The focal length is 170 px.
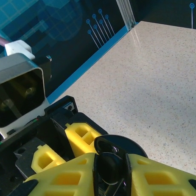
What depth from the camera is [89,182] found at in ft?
0.20

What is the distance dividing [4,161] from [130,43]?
0.67 meters

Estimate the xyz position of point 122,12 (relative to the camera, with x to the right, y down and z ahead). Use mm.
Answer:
(116, -407, 785)

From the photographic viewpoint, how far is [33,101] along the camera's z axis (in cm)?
13.9

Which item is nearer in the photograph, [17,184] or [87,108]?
[17,184]

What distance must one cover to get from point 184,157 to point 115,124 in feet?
0.67

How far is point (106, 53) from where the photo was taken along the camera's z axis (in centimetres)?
74.6

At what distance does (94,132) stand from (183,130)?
332mm

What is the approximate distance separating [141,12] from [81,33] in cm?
29.2

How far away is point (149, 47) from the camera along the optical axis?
63.9 cm

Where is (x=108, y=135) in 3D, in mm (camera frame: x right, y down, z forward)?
(8, 29, 125)

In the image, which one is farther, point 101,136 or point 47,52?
point 47,52

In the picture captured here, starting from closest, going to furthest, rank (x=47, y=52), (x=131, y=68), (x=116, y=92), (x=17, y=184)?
(x=17, y=184) < (x=116, y=92) < (x=131, y=68) < (x=47, y=52)

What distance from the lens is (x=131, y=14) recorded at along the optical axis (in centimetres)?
79.6

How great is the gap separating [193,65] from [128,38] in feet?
1.10

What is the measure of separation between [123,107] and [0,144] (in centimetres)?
41.5

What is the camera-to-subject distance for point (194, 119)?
0.40 metres

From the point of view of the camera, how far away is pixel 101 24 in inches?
30.21

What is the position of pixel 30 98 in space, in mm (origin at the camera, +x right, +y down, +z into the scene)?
(-53, 0, 133)

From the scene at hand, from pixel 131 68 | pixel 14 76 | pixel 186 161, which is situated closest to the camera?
pixel 14 76

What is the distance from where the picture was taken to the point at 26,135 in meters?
0.15

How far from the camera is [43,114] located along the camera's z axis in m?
0.18

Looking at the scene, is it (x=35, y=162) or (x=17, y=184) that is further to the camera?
(x=17, y=184)
